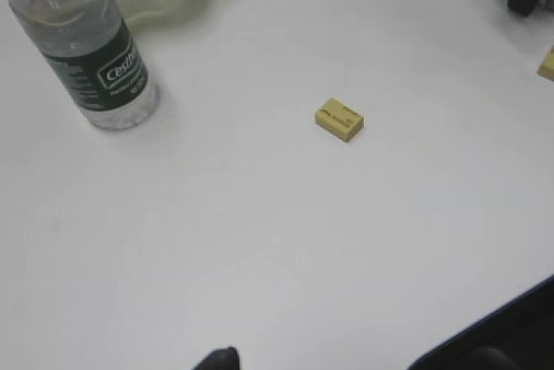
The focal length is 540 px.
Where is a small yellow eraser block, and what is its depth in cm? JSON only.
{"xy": [334, 117], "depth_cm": 40.2}
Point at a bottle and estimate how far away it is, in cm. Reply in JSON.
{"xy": [82, 37], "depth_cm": 33.9}
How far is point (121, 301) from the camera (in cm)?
34.7
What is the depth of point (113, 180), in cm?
39.1
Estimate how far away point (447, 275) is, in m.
0.353
